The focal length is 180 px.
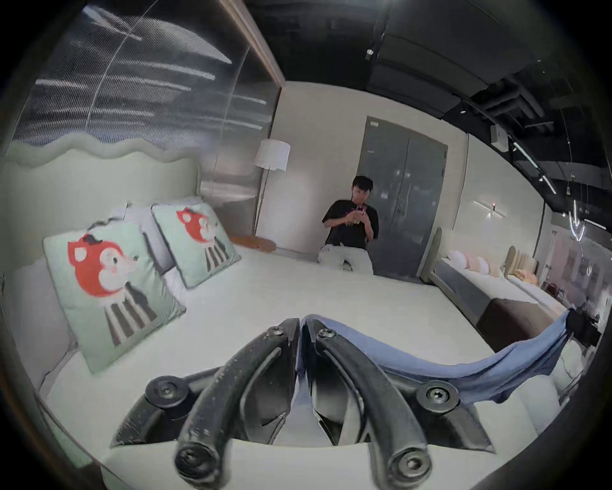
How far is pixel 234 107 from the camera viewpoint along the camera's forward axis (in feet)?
4.575

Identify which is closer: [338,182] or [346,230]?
[346,230]

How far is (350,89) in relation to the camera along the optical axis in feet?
6.949

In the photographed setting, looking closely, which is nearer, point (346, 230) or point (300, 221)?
point (346, 230)

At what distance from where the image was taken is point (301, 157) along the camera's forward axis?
2.509 metres

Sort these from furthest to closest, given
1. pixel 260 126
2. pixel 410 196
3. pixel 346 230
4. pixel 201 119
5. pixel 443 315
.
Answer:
1. pixel 410 196
2. pixel 260 126
3. pixel 346 230
4. pixel 201 119
5. pixel 443 315

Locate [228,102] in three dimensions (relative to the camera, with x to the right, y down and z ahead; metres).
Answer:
(-0.744, -1.352, 1.268)

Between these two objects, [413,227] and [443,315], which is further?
[413,227]

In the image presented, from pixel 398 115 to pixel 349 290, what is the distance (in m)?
2.843

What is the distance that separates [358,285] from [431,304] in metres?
0.496

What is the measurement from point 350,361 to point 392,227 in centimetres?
292.6

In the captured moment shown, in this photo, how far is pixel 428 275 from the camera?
2.537 meters

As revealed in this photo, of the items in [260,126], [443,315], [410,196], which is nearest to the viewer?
[443,315]

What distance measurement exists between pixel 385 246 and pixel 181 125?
2.958 metres

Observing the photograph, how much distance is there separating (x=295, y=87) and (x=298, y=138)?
990 millimetres

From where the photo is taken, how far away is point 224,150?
1.519 m

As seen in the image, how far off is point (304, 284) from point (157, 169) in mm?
1090

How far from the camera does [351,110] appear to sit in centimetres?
222.4

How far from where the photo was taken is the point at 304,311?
719mm

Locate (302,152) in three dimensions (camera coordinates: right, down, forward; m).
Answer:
(-0.066, -1.382, 2.487)

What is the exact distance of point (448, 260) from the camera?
2.244 metres

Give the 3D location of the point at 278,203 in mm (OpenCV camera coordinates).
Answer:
(-423, -634, 2707)

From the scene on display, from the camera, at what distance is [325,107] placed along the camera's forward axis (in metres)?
2.264
